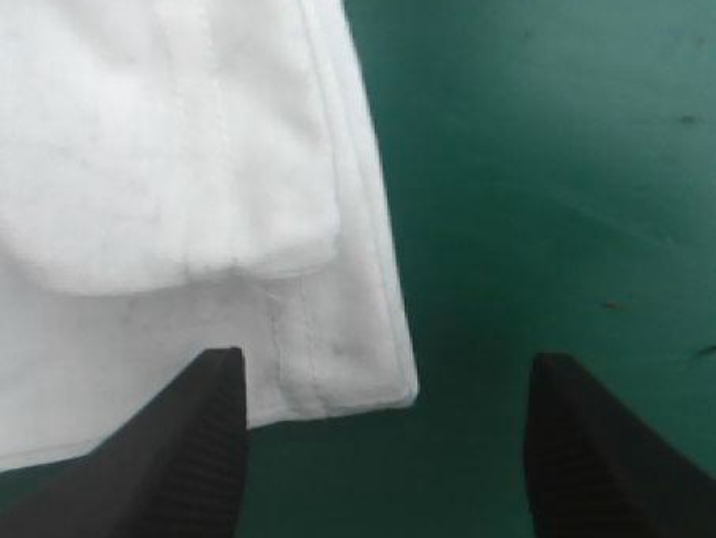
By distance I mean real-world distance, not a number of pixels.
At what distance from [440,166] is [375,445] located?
54 millimetres

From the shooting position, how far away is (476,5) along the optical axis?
0.117 metres

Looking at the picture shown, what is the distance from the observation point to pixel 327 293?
131 mm

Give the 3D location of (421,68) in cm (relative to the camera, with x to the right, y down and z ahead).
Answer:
(1.0, -3.2, 12.1)

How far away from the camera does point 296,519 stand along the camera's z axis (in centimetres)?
15.5

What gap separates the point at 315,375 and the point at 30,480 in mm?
61

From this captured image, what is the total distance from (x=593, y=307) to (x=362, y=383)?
0.042 meters

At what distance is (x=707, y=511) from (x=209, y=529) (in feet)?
0.197

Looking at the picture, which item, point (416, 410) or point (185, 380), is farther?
point (416, 410)

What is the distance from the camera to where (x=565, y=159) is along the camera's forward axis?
0.410 feet

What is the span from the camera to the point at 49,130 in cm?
11.9

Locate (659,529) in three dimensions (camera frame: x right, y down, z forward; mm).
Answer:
(28, 24, 76)

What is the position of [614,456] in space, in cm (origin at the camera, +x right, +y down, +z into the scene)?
(2.9, 2.1, 9.0)

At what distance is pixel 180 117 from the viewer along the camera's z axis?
120mm

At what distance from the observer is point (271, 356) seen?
13.8cm

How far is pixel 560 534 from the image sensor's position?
10.5cm

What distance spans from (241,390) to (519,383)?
0.052 metres

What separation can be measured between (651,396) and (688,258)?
1.05 inches

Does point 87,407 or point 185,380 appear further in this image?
point 87,407

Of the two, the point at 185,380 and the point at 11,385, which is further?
the point at 11,385

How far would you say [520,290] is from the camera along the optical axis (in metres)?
0.135
